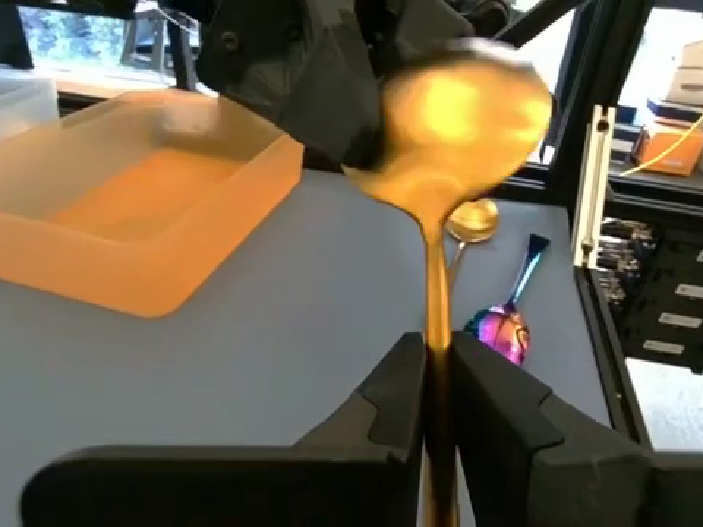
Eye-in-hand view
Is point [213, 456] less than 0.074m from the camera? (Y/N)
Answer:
Y
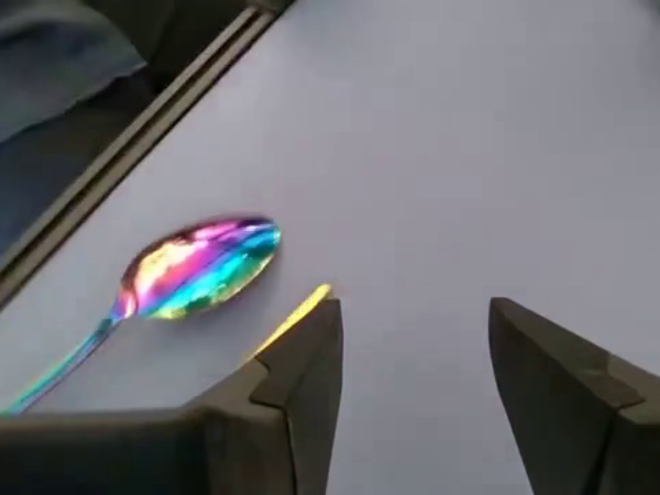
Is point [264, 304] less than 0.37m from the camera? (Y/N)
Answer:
Y
